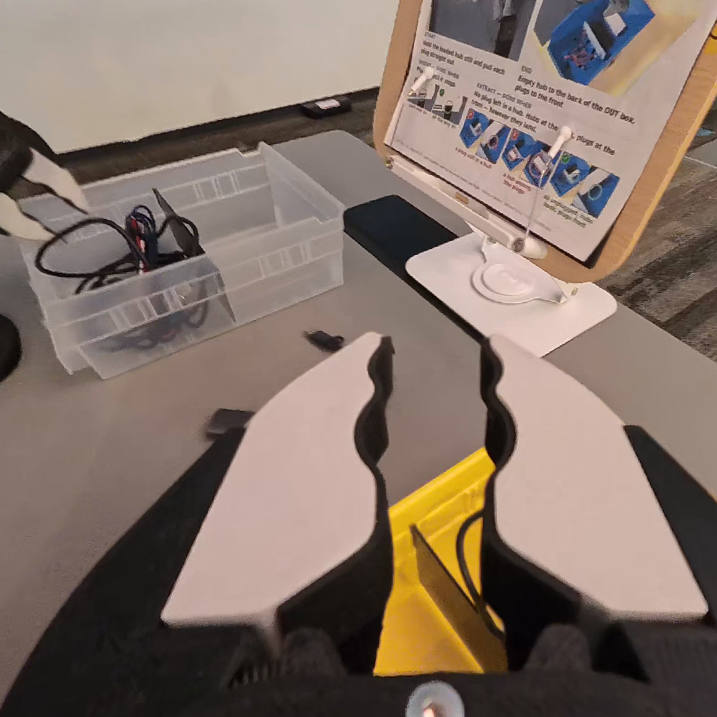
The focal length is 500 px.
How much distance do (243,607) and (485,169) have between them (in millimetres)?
433

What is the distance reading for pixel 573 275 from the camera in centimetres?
37.7

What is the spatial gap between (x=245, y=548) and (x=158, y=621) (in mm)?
13

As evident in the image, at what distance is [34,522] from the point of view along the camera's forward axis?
0.427 m

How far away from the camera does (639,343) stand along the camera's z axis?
1.613 ft

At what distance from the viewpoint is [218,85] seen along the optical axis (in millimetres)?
2895

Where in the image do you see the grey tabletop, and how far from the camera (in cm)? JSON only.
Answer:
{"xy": [41, 480], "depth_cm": 45.5}

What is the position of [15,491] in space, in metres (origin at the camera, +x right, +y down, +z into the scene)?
(-0.266, 0.107, 0.451)

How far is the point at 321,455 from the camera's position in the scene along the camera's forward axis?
90mm

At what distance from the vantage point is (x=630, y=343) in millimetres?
493

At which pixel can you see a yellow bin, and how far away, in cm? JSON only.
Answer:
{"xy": [427, 602], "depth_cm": 33.6}

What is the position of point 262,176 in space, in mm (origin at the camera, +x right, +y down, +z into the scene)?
(-117, -236, 687)

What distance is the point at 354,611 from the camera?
0.073 meters

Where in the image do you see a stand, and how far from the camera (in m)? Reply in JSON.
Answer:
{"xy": [456, 192], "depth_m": 0.465}

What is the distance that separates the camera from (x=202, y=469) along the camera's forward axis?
91mm
